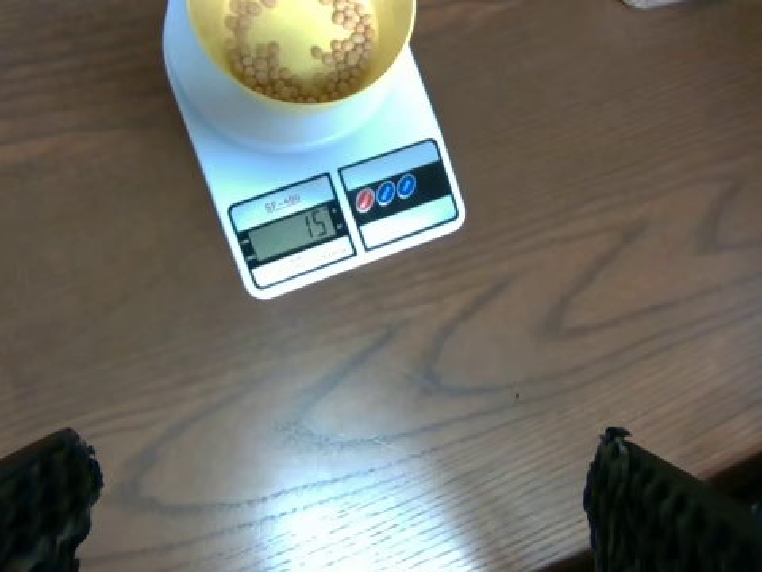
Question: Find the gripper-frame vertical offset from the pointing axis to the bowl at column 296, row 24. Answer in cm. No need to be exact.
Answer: You'd move 8 centimeters up.

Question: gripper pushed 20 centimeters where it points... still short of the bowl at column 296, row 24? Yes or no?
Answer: yes

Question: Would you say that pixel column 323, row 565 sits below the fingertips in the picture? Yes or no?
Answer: Yes.

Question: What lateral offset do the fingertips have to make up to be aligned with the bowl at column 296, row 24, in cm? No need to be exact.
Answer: Probably 3 centimeters to the left.

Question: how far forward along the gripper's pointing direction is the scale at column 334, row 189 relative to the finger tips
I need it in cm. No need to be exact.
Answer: 25 centimeters along the approach axis.

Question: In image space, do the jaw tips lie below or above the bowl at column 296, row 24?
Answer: In the 2D image, the jaw tips are below the bowl at column 296, row 24.

